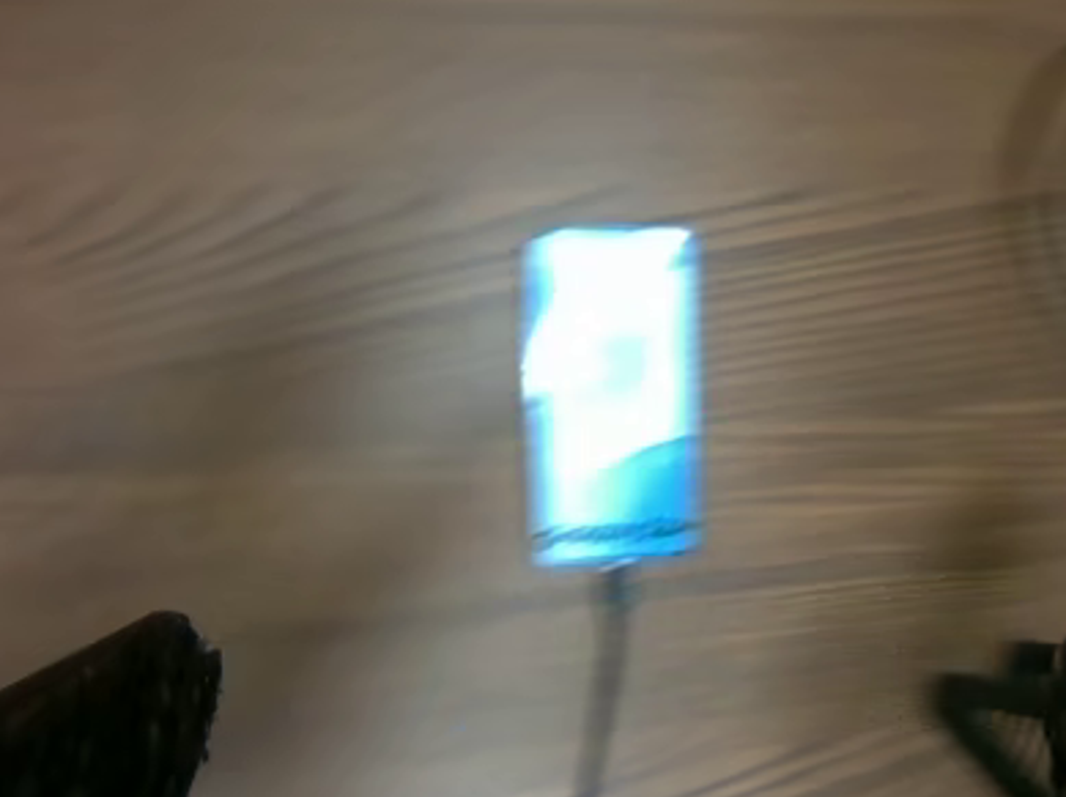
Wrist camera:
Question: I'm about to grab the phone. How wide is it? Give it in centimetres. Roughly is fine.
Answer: 8 cm.

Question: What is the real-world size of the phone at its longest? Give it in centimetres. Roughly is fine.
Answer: 16 cm.

